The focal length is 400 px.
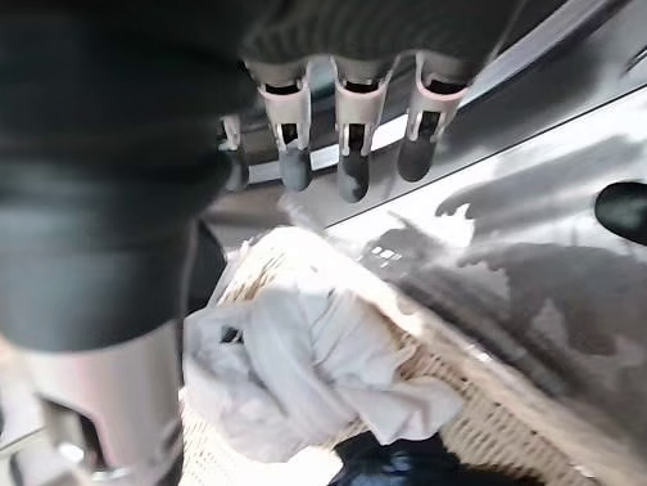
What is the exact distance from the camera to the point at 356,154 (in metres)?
0.182

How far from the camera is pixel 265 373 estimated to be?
29.0 cm

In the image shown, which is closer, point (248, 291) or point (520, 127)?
point (248, 291)

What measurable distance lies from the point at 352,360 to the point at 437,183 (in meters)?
0.384

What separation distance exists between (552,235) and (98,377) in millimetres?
563

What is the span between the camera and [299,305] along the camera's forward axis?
30.6cm

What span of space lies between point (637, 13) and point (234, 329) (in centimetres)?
43.4

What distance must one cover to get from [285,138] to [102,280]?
0.424 feet

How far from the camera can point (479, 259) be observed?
547mm

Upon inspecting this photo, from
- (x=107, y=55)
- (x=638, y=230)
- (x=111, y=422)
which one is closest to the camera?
(x=107, y=55)

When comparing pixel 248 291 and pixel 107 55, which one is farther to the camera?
pixel 248 291

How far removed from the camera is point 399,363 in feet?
0.986

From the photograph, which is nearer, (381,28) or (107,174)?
(107,174)

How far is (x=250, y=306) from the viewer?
1.016ft

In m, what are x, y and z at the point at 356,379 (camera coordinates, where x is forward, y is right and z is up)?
(0.292, 0.024, -0.101)

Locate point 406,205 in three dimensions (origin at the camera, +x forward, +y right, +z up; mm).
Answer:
(612, 120, 54)

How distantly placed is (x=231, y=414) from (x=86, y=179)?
27.2 centimetres

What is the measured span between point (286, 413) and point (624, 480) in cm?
20.0

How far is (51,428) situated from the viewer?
65mm

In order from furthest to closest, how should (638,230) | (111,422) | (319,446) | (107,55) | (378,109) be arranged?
1. (638,230)
2. (319,446)
3. (378,109)
4. (111,422)
5. (107,55)

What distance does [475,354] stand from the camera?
0.248 m

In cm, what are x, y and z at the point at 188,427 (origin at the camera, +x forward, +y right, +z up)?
(38.5, -13.7, -18.6)

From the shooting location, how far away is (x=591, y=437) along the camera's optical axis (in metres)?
0.210
